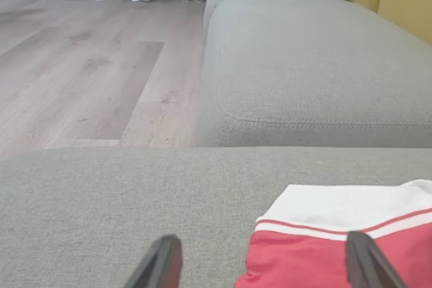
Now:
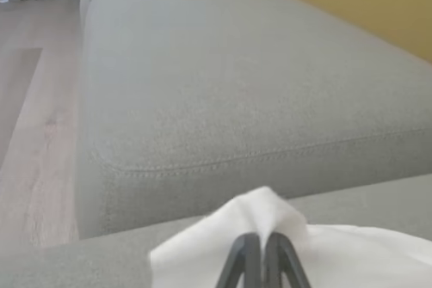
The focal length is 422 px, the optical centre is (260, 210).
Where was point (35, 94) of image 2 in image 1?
[155, 78]
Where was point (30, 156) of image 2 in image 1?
[147, 124]
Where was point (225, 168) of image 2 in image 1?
[308, 127]
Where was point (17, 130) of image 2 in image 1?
[139, 103]
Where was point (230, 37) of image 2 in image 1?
[327, 43]
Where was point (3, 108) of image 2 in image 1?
[129, 85]
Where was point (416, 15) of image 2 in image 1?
out of view
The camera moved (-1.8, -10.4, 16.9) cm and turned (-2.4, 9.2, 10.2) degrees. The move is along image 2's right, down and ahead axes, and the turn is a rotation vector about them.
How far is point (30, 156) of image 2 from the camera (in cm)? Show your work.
Match in image 1: (147, 124)
Lens distortion: small
Without the rotation = (147, 124) rotated by (2.4, -9.2, -10.2) degrees = (53, 129)
Parallax in y = 129 − 156 = -27 px
Pixels from centre = 129 − 210 = -81 px
Depth = (focal length × move down − pixels from centre × move ahead) ÷ parallax = (422 × (-10.4) − (-81) × 16.9) ÷ (-27) = (-4388.8 − (-1368.9)) ÷ (-27) = -3019.9 ÷ (-27) = 111.8 cm
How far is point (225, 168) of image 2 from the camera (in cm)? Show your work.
Match in image 1: (308, 127)
Lens distortion: small
Without the rotation = (308, 127) rotated by (2.4, -9.2, -10.2) degrees = (223, 108)
Parallax in y = 108 − 168 = -60 px
Pixels from centre = 108 − 210 = -102 px
Depth = (focal length × move down − pixels from centre × move ahead) ÷ parallax = (422 × (-10.4) − (-102) × 16.9) ÷ (-60) = (-4388.8 − (-1723.8)) ÷ (-60) = -2665 ÷ (-60) = 44.4 cm
